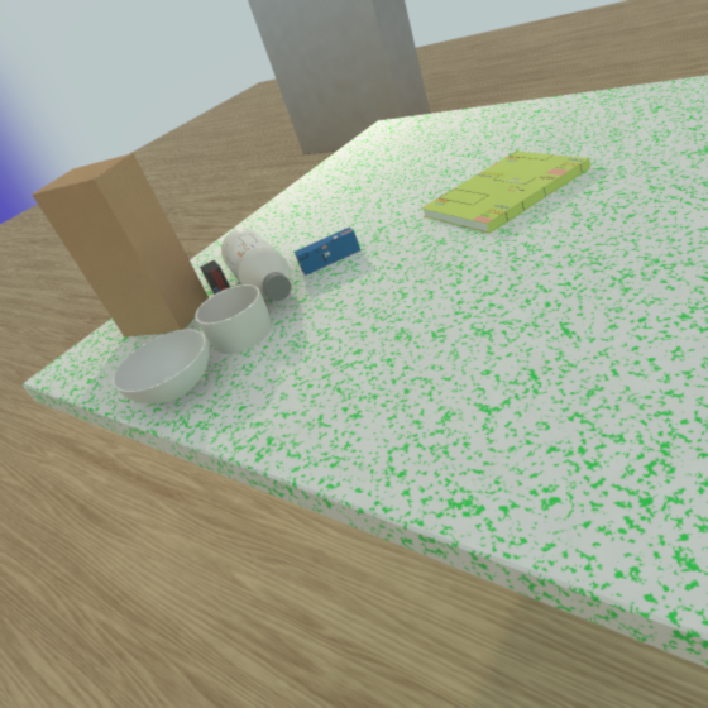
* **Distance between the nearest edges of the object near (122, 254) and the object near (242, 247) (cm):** 3.9
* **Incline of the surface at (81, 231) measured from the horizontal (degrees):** 90
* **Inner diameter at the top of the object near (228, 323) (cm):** 7.0
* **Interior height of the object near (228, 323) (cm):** 3.5
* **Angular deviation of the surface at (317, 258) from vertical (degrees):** 0
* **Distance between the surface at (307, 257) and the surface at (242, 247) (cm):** 8.0
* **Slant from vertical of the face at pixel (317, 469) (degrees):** 90
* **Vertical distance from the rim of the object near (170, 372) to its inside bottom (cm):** 3.5
